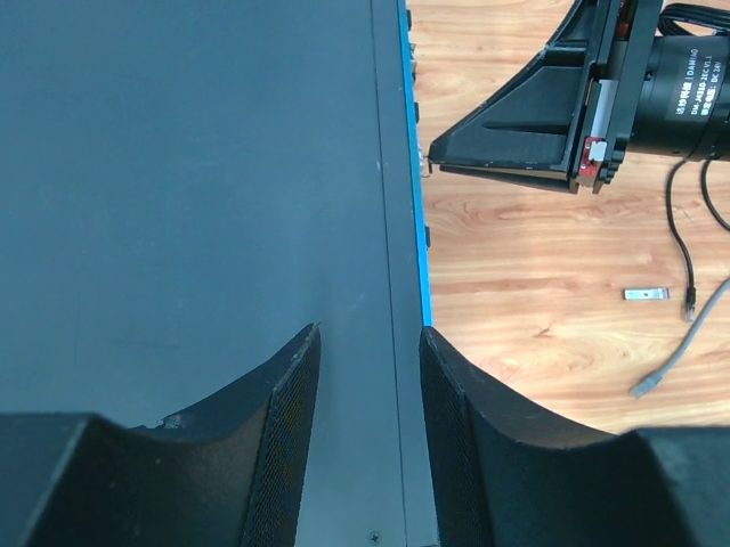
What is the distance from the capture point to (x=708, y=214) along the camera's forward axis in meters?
0.606

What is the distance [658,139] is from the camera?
0.219m

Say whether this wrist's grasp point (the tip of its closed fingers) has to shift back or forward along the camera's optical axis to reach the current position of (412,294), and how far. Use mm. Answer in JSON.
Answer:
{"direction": "forward", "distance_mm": 78}

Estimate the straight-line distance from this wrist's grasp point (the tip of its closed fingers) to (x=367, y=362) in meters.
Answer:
0.072

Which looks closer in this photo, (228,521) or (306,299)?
(228,521)

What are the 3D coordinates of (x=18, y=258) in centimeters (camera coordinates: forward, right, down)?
(21.2, -17.1, -0.9)

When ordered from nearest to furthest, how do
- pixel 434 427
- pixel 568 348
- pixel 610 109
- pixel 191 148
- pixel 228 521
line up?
1. pixel 228 521
2. pixel 434 427
3. pixel 610 109
4. pixel 191 148
5. pixel 568 348

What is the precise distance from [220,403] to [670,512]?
7.4 cm

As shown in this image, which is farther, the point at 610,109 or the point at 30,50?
the point at 30,50

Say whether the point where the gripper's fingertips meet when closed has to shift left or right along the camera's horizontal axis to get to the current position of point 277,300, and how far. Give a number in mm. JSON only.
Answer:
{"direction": "left", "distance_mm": 46}

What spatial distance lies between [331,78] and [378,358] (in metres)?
0.156

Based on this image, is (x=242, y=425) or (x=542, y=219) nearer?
(x=242, y=425)

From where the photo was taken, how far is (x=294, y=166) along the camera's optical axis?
0.770ft

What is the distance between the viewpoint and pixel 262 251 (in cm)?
22.4

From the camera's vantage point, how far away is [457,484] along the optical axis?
87 millimetres

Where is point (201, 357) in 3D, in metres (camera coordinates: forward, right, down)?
(0.211, -0.082, 0.038)

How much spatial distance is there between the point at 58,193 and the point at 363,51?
0.177 m

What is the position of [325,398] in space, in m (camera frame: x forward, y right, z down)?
(0.213, -0.022, 0.058)

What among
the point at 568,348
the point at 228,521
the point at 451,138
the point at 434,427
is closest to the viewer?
the point at 228,521

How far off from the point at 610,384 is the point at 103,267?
1.841ft

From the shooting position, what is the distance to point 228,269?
0.724 feet

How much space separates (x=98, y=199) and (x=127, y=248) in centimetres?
3.0

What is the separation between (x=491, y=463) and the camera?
0.210 feet

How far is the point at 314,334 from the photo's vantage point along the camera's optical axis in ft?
0.461

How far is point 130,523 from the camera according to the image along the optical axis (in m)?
0.039

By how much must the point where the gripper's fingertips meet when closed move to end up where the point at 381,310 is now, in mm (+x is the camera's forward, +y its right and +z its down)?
(75, 6, -4)

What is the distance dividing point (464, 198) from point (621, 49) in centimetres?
37.0
